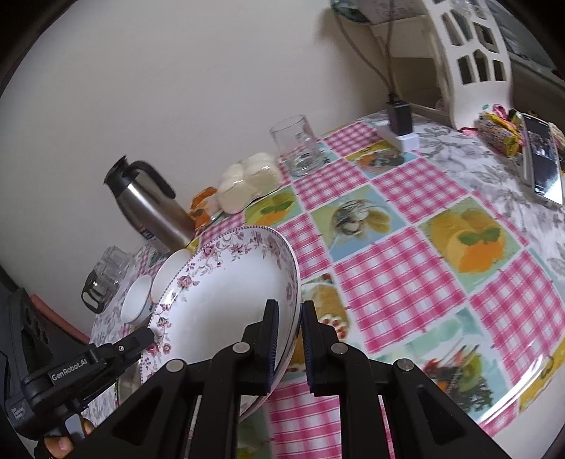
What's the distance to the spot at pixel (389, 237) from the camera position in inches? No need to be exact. around 10 in
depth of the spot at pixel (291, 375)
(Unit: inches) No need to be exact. around 8 in
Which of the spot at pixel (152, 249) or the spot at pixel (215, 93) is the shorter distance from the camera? the spot at pixel (215, 93)
